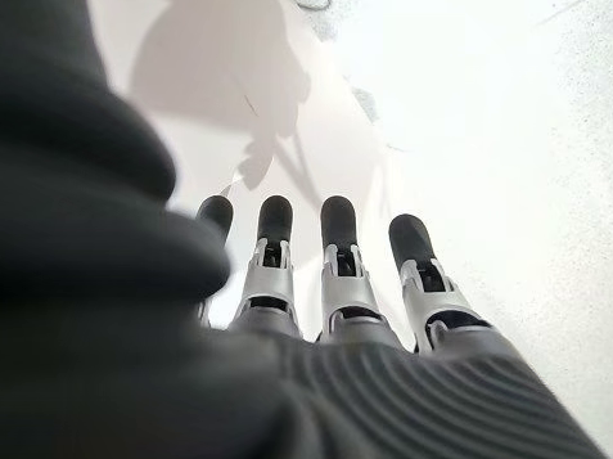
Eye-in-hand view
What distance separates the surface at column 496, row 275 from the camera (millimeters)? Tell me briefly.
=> Estimated at 733 millimeters.
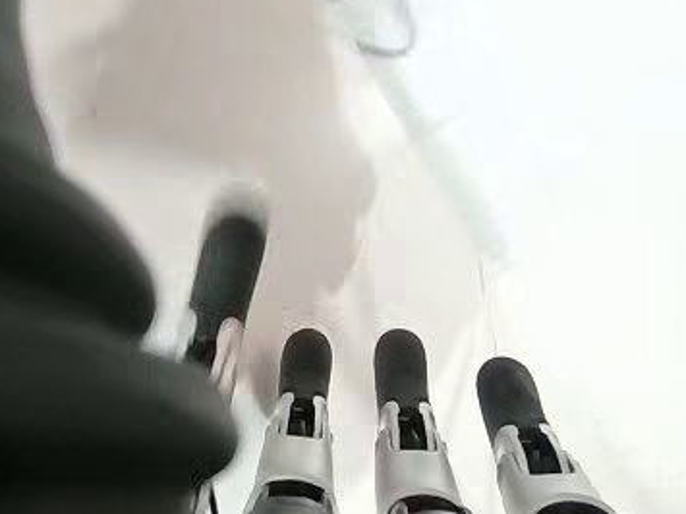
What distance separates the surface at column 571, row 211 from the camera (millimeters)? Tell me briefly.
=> Estimated at 567 millimeters.
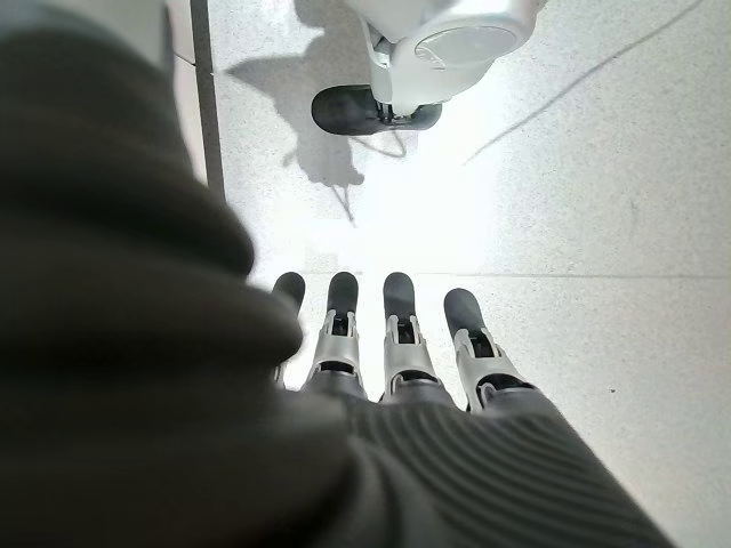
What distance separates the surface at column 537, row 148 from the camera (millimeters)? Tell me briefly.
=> Estimated at 445 millimeters.
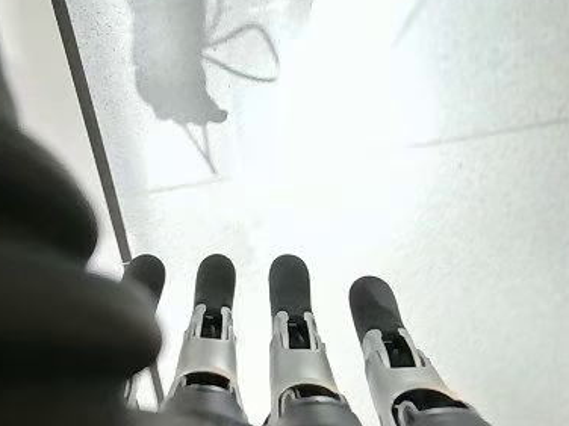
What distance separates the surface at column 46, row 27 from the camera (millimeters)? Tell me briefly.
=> Estimated at 460 millimeters.
